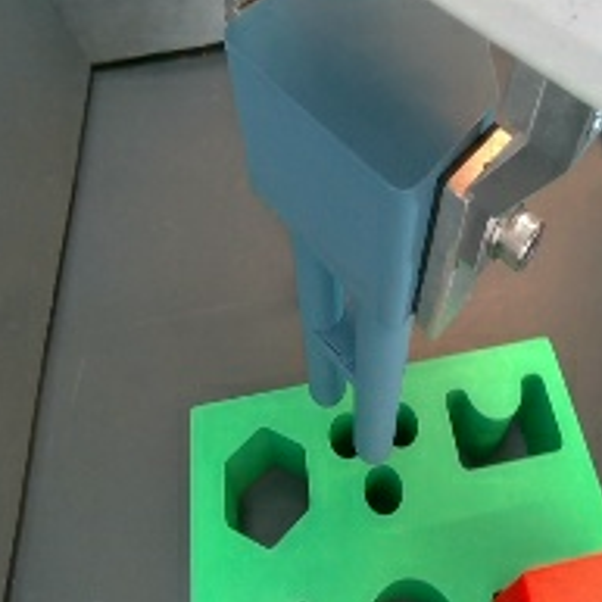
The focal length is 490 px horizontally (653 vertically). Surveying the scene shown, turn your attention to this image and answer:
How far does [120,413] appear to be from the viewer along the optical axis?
36.2 cm

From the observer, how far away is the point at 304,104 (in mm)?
121

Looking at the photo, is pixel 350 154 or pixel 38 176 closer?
pixel 350 154

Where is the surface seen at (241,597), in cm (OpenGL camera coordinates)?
(-3.1, -11.8, -25.6)

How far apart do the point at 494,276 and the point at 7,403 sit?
14.60 inches

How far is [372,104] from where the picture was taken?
0.120 m

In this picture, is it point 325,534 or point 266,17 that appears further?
point 325,534

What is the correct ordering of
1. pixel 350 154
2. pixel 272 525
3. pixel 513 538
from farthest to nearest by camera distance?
pixel 272 525 → pixel 513 538 → pixel 350 154

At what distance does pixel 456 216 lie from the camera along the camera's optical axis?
0.363ft

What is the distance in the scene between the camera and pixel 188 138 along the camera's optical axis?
48.0cm

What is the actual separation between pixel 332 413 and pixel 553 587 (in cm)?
13.6

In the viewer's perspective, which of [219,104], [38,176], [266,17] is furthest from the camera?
[219,104]

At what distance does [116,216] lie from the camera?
1.457 feet

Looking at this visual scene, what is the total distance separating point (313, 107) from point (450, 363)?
0.705 feet

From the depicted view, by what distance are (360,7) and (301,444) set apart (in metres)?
0.200

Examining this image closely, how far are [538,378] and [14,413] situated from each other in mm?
355

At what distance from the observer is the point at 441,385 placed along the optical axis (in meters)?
0.298

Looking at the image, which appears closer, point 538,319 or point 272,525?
point 272,525

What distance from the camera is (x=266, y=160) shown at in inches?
5.72

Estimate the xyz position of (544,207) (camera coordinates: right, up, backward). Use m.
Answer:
(0.209, 0.060, -0.412)

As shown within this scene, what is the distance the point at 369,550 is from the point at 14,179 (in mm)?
360

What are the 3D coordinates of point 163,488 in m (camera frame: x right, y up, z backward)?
(-0.094, -0.096, -0.336)

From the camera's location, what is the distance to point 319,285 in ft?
0.601
